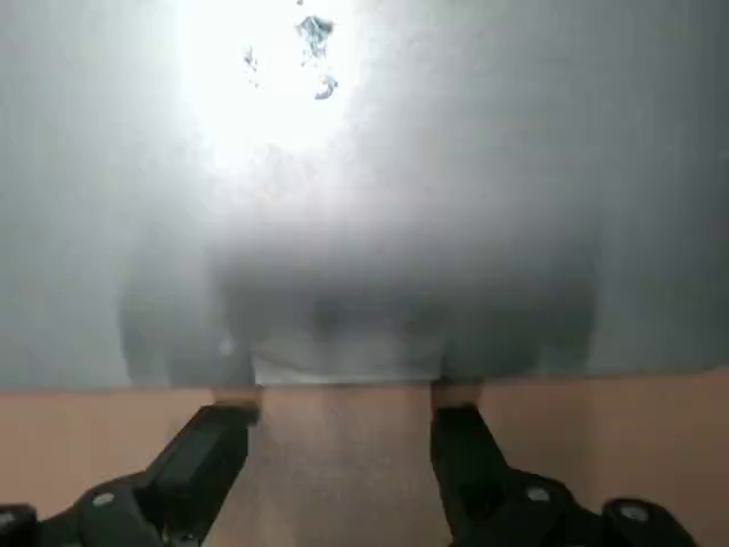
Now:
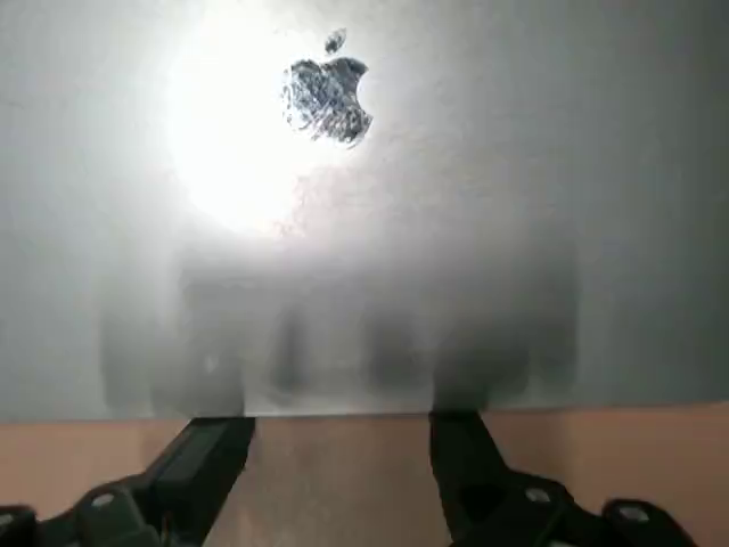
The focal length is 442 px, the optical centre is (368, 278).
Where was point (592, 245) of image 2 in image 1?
out of view
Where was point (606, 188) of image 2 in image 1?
out of view
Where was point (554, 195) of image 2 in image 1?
out of view
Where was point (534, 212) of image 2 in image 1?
out of view
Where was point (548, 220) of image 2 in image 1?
out of view
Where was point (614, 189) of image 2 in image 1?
out of view
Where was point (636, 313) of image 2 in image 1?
out of view
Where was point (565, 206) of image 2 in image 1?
out of view
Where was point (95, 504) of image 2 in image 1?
on the gripper
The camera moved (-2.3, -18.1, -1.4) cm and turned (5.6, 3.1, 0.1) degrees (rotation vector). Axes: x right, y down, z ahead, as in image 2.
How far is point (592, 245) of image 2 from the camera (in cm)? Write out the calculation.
Match in image 1: out of view, so can't triangulate
Depth ≈ 12.7 cm
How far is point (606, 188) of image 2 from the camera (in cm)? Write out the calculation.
Match in image 1: out of view, so can't triangulate
Depth ≈ 12.4 cm
